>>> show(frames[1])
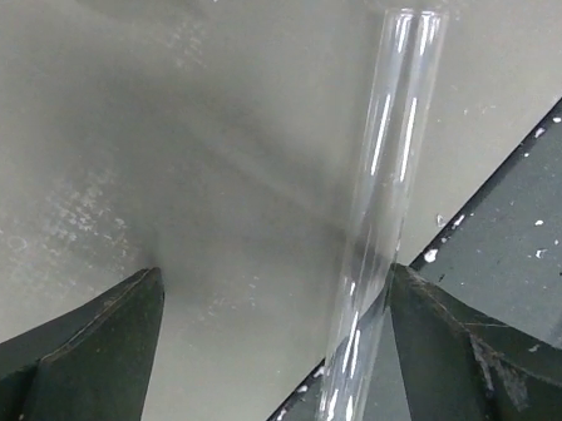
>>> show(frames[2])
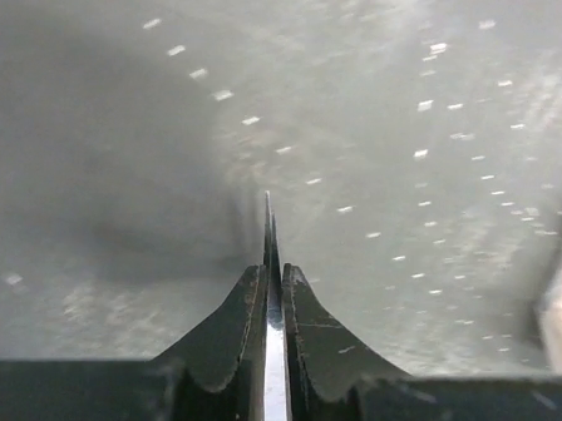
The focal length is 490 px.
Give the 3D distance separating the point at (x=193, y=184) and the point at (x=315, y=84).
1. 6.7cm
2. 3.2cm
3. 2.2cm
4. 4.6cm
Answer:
4. 4.6cm
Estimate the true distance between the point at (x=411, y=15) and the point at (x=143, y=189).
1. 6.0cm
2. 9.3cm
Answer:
2. 9.3cm
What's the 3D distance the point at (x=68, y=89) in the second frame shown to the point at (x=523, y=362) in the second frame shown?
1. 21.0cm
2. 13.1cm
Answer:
1. 21.0cm
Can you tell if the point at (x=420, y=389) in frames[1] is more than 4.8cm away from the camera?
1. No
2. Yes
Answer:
2. Yes
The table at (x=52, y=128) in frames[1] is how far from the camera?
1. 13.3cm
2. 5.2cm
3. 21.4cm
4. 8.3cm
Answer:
1. 13.3cm
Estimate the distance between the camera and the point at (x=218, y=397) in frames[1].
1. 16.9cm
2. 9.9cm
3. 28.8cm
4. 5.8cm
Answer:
1. 16.9cm
